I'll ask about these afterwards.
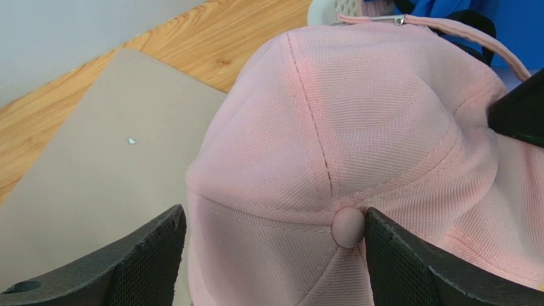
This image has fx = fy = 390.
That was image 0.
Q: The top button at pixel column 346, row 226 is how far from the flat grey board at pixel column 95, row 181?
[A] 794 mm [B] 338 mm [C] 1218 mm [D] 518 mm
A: B
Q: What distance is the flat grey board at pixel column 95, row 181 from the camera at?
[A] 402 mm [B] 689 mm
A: A
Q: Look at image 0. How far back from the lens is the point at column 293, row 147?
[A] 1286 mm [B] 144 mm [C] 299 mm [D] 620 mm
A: B
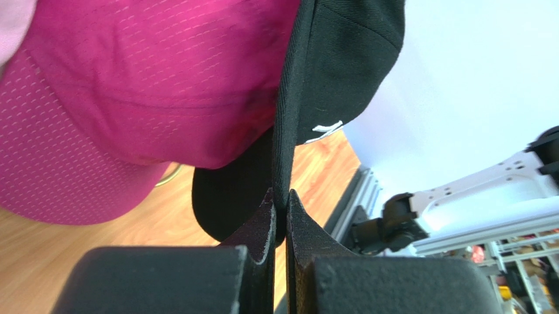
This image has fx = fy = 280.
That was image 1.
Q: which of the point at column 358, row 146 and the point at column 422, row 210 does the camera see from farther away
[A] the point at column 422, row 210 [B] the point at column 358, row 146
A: B
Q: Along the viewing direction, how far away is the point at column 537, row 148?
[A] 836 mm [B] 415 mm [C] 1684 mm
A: B
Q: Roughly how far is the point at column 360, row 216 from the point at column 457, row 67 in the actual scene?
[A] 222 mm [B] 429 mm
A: B
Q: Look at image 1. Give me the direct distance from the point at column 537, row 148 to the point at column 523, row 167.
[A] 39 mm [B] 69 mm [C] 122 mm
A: A
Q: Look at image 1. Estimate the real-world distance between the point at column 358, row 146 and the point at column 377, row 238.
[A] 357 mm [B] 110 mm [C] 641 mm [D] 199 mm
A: A
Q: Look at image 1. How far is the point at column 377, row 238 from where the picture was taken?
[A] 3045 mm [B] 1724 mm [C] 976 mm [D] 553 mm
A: D
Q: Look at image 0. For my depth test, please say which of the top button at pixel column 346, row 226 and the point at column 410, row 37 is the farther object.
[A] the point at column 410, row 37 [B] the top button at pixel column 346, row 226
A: A
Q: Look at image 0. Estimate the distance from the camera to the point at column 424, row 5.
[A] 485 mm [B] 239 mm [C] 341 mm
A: C
